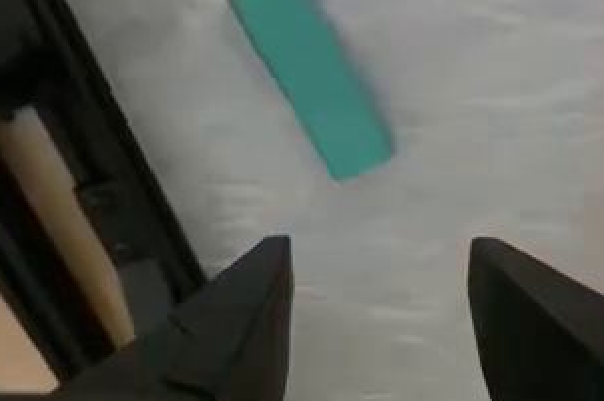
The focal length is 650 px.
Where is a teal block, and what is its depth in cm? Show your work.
Pixel: (312, 69)
Opposite edges: (281, 90), (350, 53)
Apparent size = sqrt((350 - 281)**2 + (90 - 53)**2) = 78 px
True size ~ 2.6 cm
Depth = focal length * true size / apparent size = 650 * 2.6 / 78 = 21.7 cm
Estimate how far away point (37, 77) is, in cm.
20.9
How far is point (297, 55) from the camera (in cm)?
21.3
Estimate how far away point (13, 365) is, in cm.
28.9
